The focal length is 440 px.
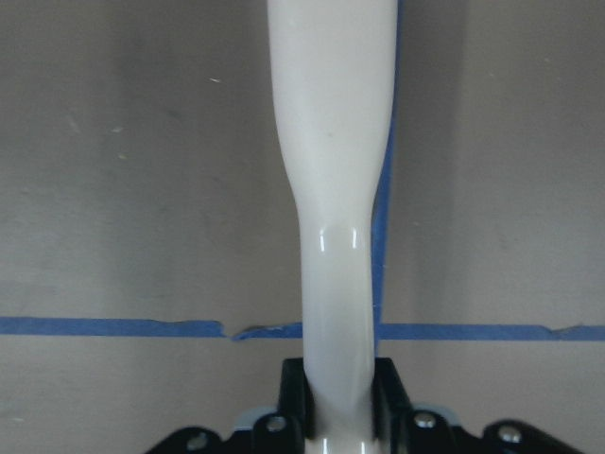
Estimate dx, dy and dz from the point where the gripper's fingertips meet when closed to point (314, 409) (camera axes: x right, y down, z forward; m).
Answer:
(-0.009, 0.002, -0.015)

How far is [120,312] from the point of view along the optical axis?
0.776 feet

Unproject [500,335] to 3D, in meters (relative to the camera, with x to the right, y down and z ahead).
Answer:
(0.115, 0.063, 0.257)

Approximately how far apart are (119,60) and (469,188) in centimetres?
19.0

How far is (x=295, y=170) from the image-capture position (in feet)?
0.51

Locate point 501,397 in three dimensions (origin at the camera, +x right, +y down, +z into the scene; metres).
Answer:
(0.120, 0.103, 0.266)

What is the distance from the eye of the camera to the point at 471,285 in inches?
9.80

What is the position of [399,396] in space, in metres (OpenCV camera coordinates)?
(0.028, 0.050, 0.129)

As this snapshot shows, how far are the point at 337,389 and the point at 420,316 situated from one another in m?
0.12

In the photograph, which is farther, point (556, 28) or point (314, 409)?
point (556, 28)

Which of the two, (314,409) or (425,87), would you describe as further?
(425,87)

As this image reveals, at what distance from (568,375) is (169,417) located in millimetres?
240

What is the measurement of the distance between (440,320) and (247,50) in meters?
0.18

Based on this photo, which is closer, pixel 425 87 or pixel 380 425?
pixel 380 425

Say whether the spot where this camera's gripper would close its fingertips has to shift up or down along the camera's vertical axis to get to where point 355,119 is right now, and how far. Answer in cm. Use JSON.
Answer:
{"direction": "up", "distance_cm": 9.5}

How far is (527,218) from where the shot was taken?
0.799 ft

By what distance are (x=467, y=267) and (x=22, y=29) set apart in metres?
0.26

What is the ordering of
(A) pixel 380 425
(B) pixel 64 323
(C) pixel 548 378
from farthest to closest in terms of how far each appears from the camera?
(C) pixel 548 378, (B) pixel 64 323, (A) pixel 380 425

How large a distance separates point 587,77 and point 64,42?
0.26 meters

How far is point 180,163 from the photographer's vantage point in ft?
0.73

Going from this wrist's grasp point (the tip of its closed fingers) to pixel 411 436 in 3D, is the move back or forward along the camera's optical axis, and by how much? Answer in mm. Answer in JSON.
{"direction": "back", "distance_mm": 53}

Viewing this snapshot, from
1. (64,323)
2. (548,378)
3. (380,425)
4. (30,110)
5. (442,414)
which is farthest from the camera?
(548,378)

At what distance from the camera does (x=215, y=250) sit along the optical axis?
234 mm

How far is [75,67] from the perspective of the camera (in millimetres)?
210

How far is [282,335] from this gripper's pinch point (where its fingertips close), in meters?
0.09

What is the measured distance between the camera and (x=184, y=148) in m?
0.22

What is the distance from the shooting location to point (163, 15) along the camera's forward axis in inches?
8.21
